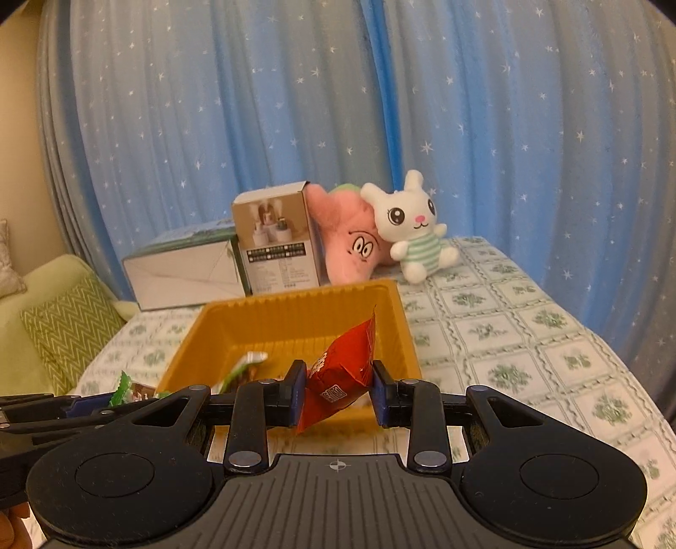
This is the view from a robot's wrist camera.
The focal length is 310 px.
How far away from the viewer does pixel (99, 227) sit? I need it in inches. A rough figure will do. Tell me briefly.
Seen from the camera, pixel (99, 227) lies at a depth of 44 inches.
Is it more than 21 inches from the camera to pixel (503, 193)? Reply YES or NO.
YES
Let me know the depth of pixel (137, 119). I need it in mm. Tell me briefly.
Relative to the camera, pixel (137, 119) sits at a depth of 817 millimeters.
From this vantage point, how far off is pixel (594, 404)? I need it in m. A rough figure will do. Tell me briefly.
Pixel (594, 404) is at a depth of 0.24 meters.
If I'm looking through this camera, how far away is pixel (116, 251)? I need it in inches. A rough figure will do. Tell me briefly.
Pixel (116, 251) appears at a camera distance of 45 inches.
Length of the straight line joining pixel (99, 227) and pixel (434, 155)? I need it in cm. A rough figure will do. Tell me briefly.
The estimated distance from pixel (434, 155) to pixel (99, 227) is 137 centimeters.
